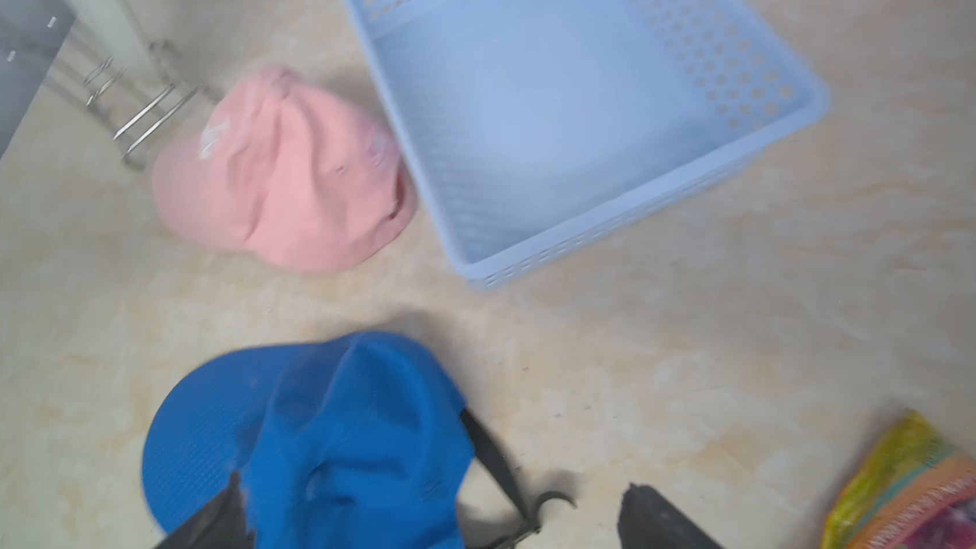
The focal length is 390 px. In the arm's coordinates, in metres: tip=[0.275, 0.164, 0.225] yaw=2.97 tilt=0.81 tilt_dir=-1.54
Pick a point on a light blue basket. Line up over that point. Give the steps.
Light blue basket: at (587, 82)
Spot straight below the gripper: (498, 438)
Gap right in the image ~ 0.092 m
Gap up in the image ~ 0.285 m
Image right, in the arm's axes = (cos(yaw), sin(yaw)) = (cos(2.97), sin(2.97)) = (-0.985, 0.171)
Image up, in the arm's axes = (-sin(yaw), cos(yaw)) = (-0.171, -0.985)
Move = gap right * image right + gap up * image up = 0.092 * (-0.985, 0.171) + 0.285 * (-0.171, -0.985) = (-0.139, -0.265) m
Target = tip + move = (0.275, 0.164) + (-0.139, -0.265) = (0.136, -0.101) m
Distance to move = sqrt((-0.139)**2 + (-0.265)**2) = 0.299 m
Lined up before the move (within 0.02 m)? 0.299 >= 0.02, so no
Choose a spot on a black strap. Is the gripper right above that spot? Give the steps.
Black strap: at (487, 453)
Spot straight below the gripper: (498, 438)
Gap right in the image ~ -0.008 m
Gap up in the image ~ -0.009 m
Image right, in the arm's axes = (cos(yaw), sin(yaw)) = (cos(2.97), sin(2.97)) = (-0.985, 0.171)
Image up, in the arm's axes = (-sin(yaw), cos(yaw)) = (-0.171, -0.985)
Move = gap right * image right + gap up * image up = -0.008 * (-0.985, 0.171) + (-0.009) * (-0.171, -0.985) = (0.009, 0.007) m
Target = tip + move = (0.275, 0.164) + (0.009, 0.007) = (0.284, 0.171) m
Distance to move = sqrt(0.009**2 + 0.007**2) = 0.011 m
Lined up (within 0.02 m)? 0.011 < 0.02, so yes
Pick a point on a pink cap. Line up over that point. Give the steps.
Pink cap: at (290, 185)
Spot straight below the gripper: (498, 438)
Gap right in the image ~ -0.150 m
Gap up in the image ~ 0.172 m
Image right, in the arm's axes = (cos(yaw), sin(yaw)) = (cos(2.97), sin(2.97)) = (-0.985, 0.171)
Image up, in the arm's axes = (-sin(yaw), cos(yaw)) = (-0.171, -0.985)
Move = gap right * image right + gap up * image up = -0.150 * (-0.985, 0.171) + 0.172 * (-0.171, -0.985) = (0.118, -0.195) m
Target = tip + move = (0.275, 0.164) + (0.118, -0.195) = (0.393, -0.031) m
Distance to move = sqrt(0.118**2 + (-0.195)**2) = 0.228 m
Lined up before the move (within 0.02 m)? 0.228 >= 0.02, so no
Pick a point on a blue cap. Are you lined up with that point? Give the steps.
Blue cap: at (332, 421)
Spot straight below the gripper: (498, 438)
Gap right in the image ~ -0.090 m
Gap up in the image ~ 0.012 m
Image right, in the arm's axes = (cos(yaw), sin(yaw)) = (cos(2.97), sin(2.97)) = (-0.985, 0.171)
Image up, in the arm's axes = (-sin(yaw), cos(yaw)) = (-0.171, -0.985)
Move = gap right * image right + gap up * image up = -0.090 * (-0.985, 0.171) + 0.012 * (-0.171, -0.985) = (0.087, -0.027) m
Target = tip + move = (0.275, 0.164) + (0.087, -0.027) = (0.362, 0.137) m
Distance to move = sqrt(0.087**2 + (-0.027)**2) = 0.091 m
Lined up (within 0.02 m)? 0.091 >= 0.02, so no
